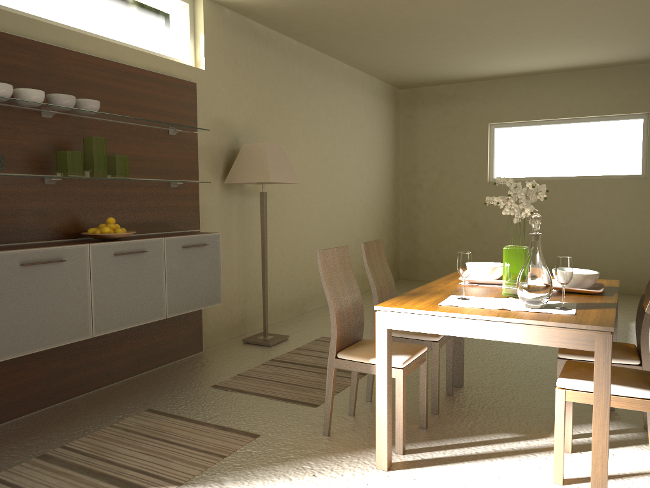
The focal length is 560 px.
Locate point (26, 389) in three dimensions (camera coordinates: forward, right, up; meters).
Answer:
(3.40, -1.80, -0.88)

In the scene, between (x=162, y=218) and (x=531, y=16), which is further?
(x=531, y=16)

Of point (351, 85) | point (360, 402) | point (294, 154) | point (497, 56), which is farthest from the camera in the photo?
point (351, 85)

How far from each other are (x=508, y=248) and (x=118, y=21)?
3.21 metres

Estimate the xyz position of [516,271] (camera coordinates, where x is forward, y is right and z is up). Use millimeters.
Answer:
(2843, 967, -136)

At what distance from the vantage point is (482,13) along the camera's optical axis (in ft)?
17.1

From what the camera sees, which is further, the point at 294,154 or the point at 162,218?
the point at 294,154

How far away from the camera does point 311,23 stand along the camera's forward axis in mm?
5482

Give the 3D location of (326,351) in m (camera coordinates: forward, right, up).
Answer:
(4.78, 0.01, -0.91)

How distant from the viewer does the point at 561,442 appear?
2.52 metres

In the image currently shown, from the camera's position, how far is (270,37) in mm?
5633

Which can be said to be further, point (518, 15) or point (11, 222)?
point (518, 15)

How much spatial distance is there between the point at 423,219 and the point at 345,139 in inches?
88.8

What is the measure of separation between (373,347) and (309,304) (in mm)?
3466

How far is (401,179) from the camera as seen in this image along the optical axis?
8.89 meters

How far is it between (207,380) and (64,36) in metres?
2.49

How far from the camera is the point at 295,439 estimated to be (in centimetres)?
304

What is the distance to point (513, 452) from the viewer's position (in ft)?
9.41

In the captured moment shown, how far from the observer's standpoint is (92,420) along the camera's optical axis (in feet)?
10.9

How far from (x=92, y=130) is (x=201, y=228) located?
4.32 feet

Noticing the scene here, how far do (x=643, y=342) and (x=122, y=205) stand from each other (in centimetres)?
335

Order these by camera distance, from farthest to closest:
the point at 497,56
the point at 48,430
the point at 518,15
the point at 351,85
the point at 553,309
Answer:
the point at 351,85
the point at 497,56
the point at 518,15
the point at 48,430
the point at 553,309

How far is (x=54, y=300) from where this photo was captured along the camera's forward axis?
10.4 feet
